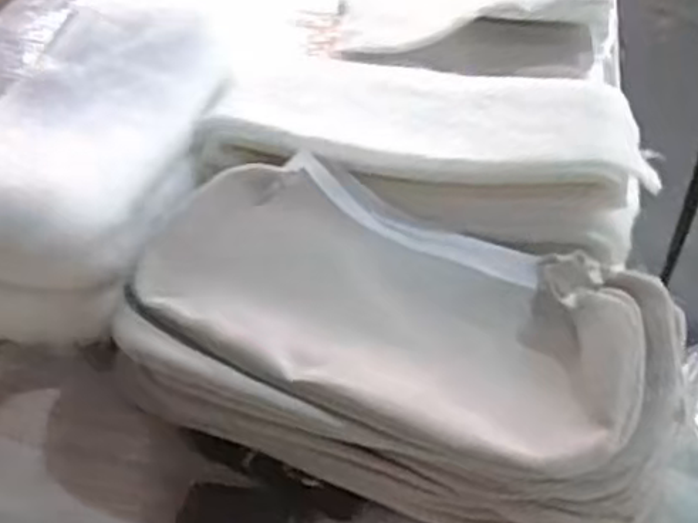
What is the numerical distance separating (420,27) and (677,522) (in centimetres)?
79.5

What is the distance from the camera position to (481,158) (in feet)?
3.177

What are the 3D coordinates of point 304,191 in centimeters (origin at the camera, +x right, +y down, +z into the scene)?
(-4.5, -7.1, 94.2)

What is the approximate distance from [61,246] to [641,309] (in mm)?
508

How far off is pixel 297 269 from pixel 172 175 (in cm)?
18.5

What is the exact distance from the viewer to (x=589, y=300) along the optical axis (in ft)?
2.623

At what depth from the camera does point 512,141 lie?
0.987 meters

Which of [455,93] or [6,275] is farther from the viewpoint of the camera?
[455,93]

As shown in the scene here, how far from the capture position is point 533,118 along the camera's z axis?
1.011m

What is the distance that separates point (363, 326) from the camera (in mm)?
847

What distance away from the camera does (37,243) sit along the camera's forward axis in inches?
32.06

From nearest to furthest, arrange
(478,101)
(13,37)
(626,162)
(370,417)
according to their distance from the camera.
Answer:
(370,417)
(626,162)
(478,101)
(13,37)

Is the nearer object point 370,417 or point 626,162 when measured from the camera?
point 370,417

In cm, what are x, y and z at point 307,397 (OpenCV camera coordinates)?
(-3.2, 10.5, 72.8)

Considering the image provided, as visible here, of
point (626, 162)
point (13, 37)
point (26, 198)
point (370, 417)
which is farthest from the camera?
point (13, 37)

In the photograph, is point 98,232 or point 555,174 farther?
point 555,174

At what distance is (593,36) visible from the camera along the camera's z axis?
1.437m

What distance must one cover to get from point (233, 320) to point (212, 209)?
0.440 ft

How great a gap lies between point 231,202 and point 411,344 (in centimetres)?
22.6

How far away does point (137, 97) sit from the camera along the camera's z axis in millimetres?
1016

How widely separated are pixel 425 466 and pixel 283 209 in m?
0.309

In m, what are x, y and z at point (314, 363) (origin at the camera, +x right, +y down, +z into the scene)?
(-0.028, 0.083, 0.762)

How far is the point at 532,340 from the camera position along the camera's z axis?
832 millimetres
